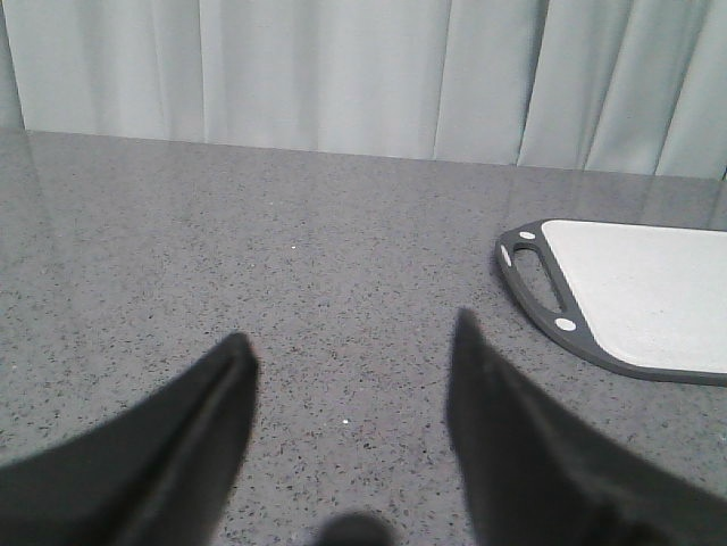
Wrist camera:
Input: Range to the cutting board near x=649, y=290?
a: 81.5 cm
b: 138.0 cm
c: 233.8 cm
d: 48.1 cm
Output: d
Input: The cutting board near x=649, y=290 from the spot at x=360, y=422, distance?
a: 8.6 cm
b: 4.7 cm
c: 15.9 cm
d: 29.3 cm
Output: d
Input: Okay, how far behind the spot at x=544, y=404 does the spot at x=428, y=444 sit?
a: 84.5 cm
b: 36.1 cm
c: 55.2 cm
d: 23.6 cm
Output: d
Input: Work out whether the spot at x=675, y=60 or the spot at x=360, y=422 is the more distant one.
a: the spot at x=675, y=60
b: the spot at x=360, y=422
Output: a
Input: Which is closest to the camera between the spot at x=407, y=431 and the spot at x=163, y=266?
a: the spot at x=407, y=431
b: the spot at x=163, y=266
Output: a
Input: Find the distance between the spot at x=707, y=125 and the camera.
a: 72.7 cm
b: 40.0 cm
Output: a
